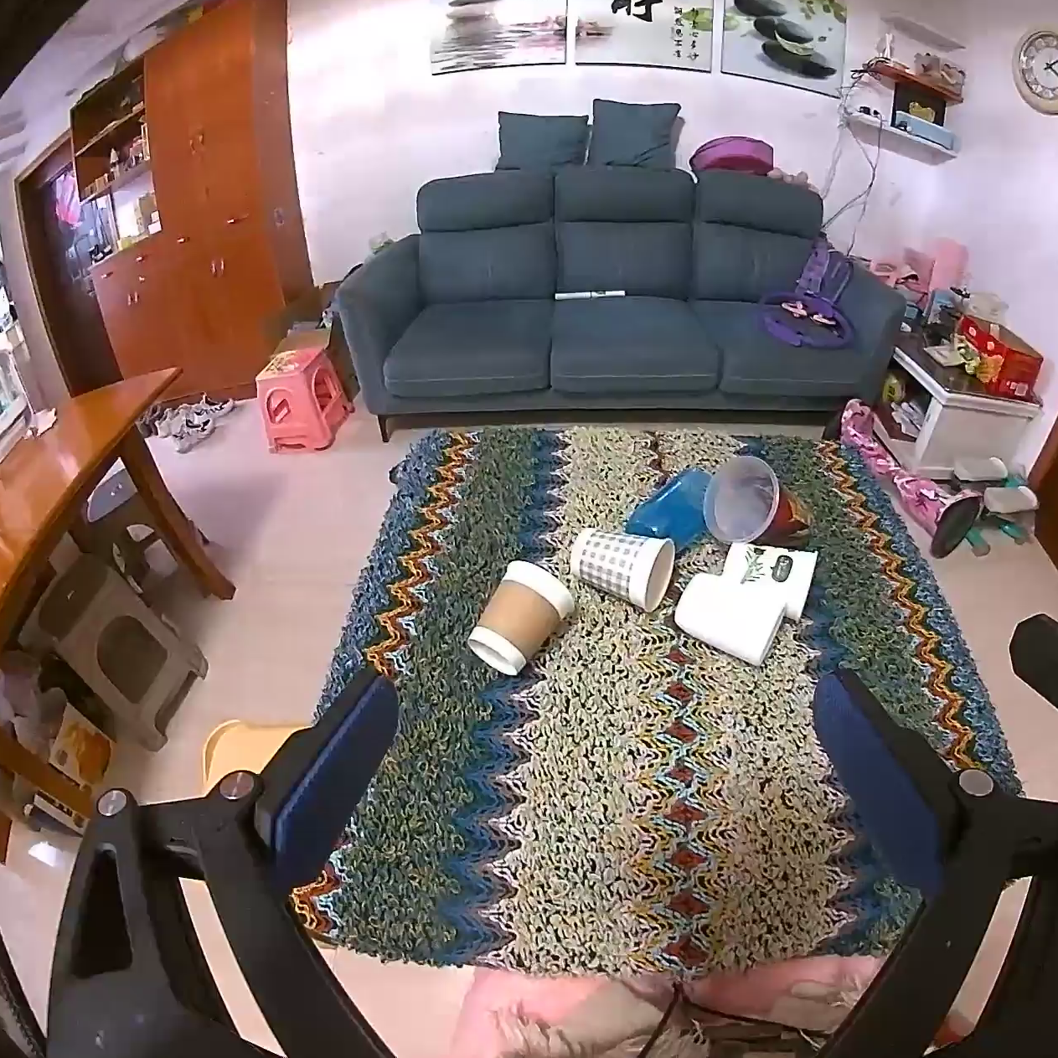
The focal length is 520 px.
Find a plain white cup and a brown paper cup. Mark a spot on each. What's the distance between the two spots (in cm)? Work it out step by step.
Plain white cup: at (731, 617), depth ~ 44.5 cm
Brown paper cup: at (531, 602), depth ~ 44.3 cm
Difference across the image ~ 17.7 cm
Depth difference = 44.5 - 44.3 = 0.2 cm
Total distance = sqrt(difference across the image**2 + depth difference**2) = sqrt(17.7**2 + 0.2**2) = 17.7 cm
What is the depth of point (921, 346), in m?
1.740
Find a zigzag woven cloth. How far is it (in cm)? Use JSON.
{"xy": [638, 802], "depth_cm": 36.9}
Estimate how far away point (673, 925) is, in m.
0.292
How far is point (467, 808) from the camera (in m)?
0.359
